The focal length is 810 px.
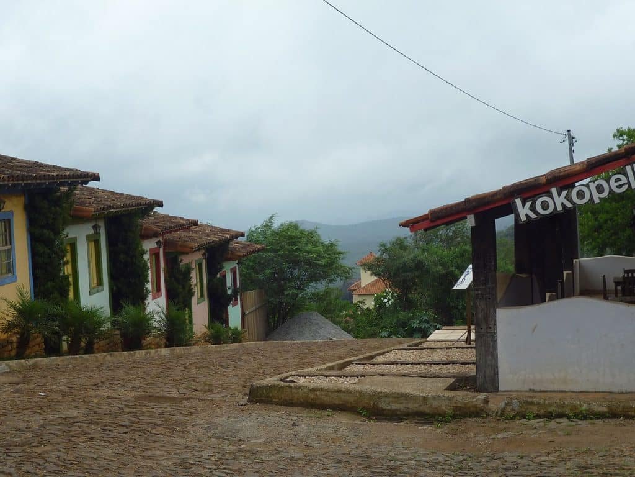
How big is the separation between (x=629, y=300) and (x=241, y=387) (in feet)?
18.1

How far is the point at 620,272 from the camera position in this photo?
15703 mm

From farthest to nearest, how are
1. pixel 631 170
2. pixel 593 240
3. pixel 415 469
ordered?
pixel 593 240 → pixel 631 170 → pixel 415 469

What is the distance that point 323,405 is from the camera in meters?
9.59

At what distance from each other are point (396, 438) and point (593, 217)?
1374 inches

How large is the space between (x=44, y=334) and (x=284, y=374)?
6225 mm

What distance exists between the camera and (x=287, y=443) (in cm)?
788

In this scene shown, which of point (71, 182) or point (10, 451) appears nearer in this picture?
point (10, 451)

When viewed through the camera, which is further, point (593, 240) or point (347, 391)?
point (593, 240)

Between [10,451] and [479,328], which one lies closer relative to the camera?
[10,451]

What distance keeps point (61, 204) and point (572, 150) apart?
2974cm

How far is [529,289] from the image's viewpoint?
47.7ft

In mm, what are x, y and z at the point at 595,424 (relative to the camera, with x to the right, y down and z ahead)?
(2751, 1837, 7973)

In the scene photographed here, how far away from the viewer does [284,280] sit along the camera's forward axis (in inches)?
1655

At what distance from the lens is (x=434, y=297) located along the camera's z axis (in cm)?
4034

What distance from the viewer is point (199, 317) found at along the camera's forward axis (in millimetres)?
28719

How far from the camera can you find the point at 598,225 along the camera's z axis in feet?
131

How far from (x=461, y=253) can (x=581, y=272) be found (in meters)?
24.4

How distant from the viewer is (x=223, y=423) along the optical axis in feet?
29.2

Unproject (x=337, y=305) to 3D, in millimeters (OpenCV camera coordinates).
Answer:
(1147, 3794, 45875)

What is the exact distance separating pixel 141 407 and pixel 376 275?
35649 mm

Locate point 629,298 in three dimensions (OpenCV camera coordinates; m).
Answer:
(4.14, 0.79, 10.69)

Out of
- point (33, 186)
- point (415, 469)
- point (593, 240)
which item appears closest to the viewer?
point (415, 469)
